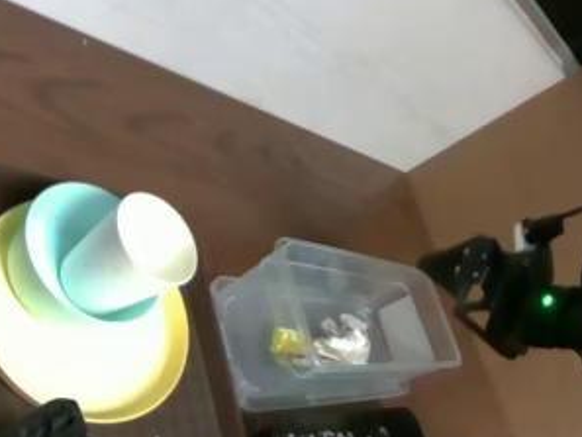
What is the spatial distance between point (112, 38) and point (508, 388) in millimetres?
826

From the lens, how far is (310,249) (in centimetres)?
64.4

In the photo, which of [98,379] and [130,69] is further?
[130,69]

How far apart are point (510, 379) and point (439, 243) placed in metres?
0.276

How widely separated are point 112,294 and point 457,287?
30.7 cm

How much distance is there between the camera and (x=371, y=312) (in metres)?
0.860

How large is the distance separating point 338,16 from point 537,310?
440mm

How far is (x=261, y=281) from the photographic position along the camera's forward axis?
63.9cm

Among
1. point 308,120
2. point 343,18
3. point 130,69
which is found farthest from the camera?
point 308,120

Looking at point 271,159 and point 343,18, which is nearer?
point 343,18

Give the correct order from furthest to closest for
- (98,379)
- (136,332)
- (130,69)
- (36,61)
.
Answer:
(130,69), (36,61), (136,332), (98,379)

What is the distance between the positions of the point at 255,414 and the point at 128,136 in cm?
30.8

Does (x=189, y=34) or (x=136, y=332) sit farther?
(x=189, y=34)

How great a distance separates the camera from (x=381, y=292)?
33.08 inches

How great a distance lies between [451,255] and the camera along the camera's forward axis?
613mm

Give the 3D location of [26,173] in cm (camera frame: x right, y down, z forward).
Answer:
(-21.6, -3.7, 54.8)

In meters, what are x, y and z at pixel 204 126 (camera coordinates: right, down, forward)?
(-0.103, -0.112, 0.791)

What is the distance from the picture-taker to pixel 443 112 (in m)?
1.086

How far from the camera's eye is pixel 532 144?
1116mm

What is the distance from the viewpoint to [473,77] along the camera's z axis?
1017mm

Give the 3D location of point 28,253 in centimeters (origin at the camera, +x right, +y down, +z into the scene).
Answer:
(-18.1, 2.4, 46.2)

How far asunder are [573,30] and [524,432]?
71.4 centimetres

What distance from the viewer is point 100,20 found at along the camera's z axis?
2.263 feet
